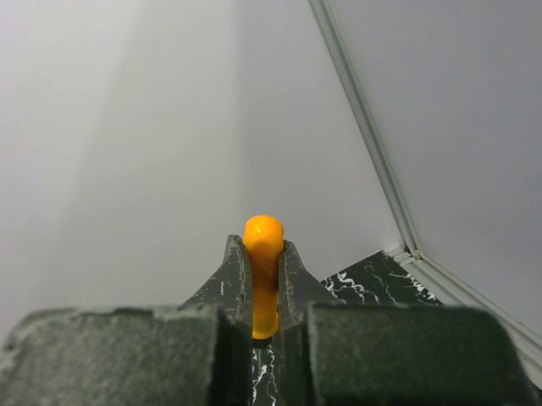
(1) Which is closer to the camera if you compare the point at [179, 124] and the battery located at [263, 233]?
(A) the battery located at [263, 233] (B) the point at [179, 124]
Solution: (A)
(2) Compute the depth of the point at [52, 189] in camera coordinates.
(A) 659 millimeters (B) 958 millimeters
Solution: (A)
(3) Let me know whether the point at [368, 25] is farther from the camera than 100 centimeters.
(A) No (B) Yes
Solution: (A)
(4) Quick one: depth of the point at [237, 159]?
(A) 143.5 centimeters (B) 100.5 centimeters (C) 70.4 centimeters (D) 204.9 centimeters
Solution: (C)
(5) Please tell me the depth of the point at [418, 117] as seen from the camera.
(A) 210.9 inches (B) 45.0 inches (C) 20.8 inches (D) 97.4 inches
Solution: (C)
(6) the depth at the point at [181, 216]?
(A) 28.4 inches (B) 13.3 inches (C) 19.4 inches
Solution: (A)
